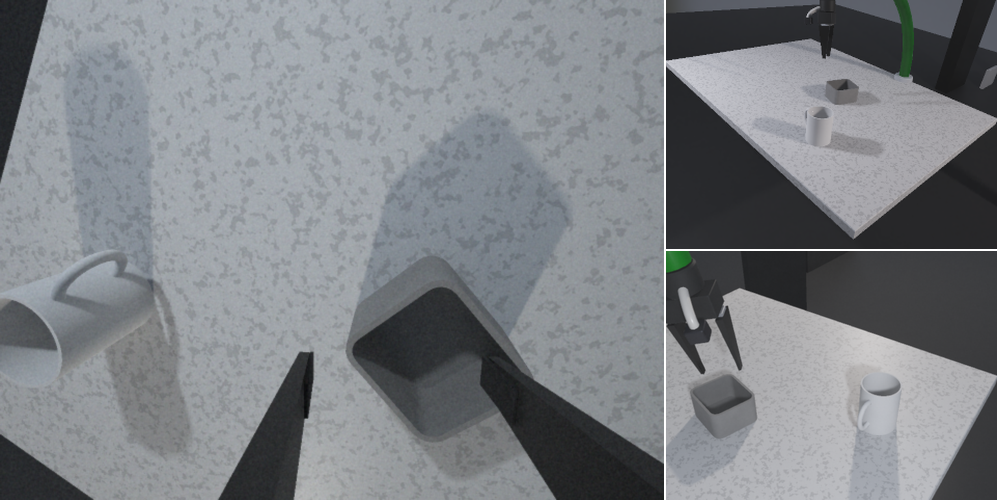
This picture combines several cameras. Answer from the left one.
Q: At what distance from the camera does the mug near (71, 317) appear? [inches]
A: ~10in
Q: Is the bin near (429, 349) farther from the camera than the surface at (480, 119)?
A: Yes
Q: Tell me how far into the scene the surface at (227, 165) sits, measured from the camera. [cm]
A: ~29cm
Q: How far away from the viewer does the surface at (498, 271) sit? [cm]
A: ~27cm
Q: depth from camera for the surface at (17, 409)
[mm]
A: ~430mm
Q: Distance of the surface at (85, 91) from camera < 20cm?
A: No
